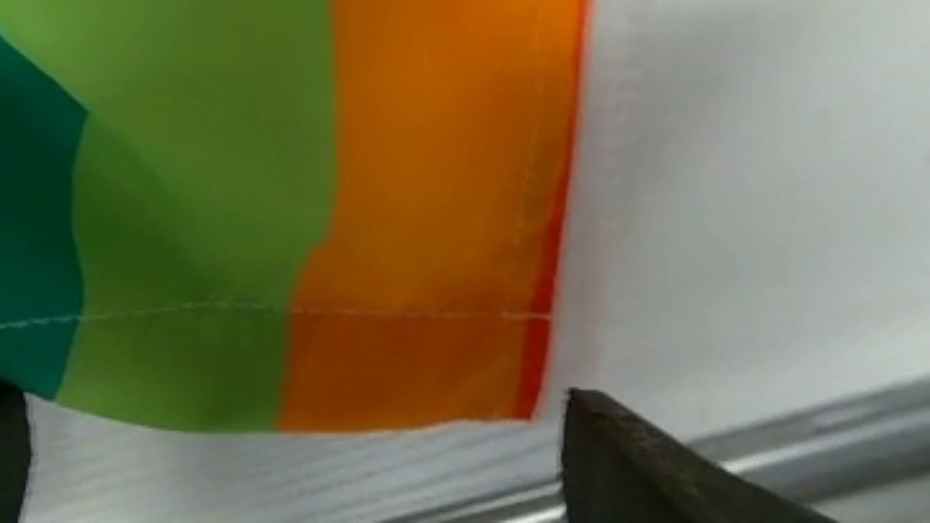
**How far does the metal rail @ 859,431 sit to either side of the jaws?
A: left by 11 cm
B: right by 11 cm**
B

**Would the metal rail @ 859,431 remain out ahead of the end effector after it moves 3.2 cm forward?
A: No
B: Yes**
A

